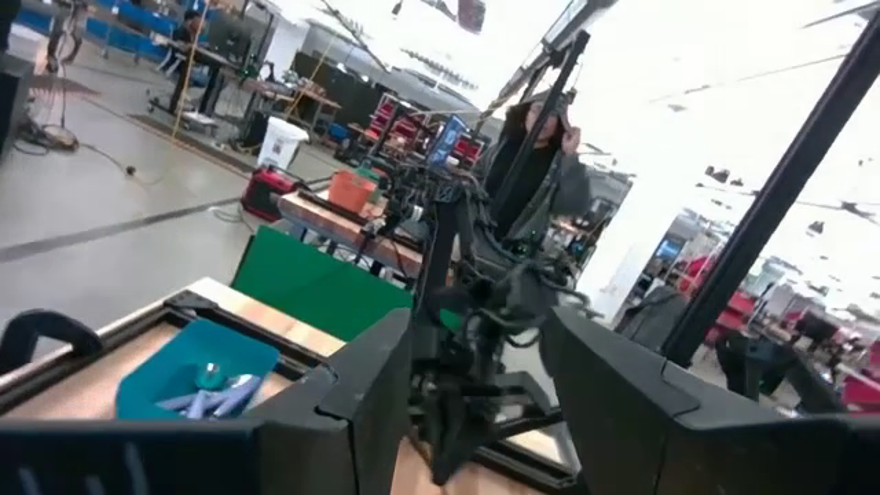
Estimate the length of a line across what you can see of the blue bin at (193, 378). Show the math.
True size: about 19.7 cm
Opposite edges: (115, 404), (251, 339)
Size in pixels = sqrt((251 - 115)^2 + (404 - 339)^2) = 151 px
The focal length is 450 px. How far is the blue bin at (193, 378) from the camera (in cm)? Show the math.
Depth = focal length * true size / size in pixels = 450 * 19.7 / 151 = 58.7 cm
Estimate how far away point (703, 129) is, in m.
4.351
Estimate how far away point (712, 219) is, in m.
4.744
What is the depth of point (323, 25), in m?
5.091
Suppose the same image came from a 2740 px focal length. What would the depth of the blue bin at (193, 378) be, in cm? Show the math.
Depth = focal length * true size / size in pixels = 2740 * 19.7 / 151 = 357.5 cm
